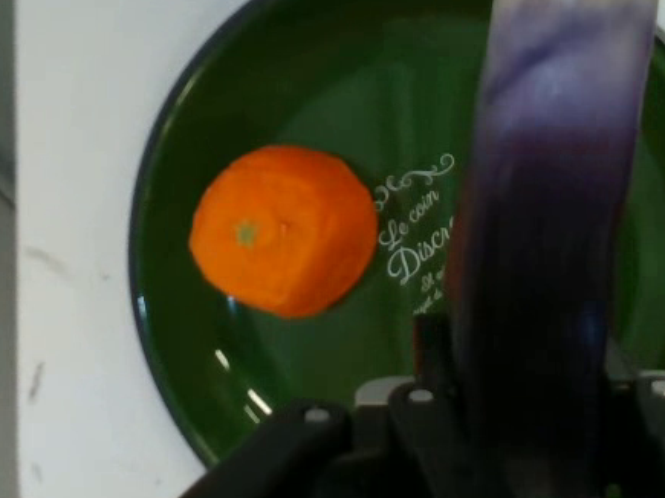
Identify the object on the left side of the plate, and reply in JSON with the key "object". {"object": "mandarin orange"}
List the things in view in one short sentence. There is an orange citrus fruit, a green plate with white lettering, a white surface, a blurry purple and dark object, and some dark gripper parts.
How far away does the surface at [121, 40] sit from the point where this was shot? [millimeters] 403 millimetres
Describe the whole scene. A dark green plate with white decorative lettering sits on a white surface, with an orange citrus fruit on it. A long, blurry purple and dark object runs down the right side of the view, in front of the plate. Dark gripper parts are visible along the bottom edge.
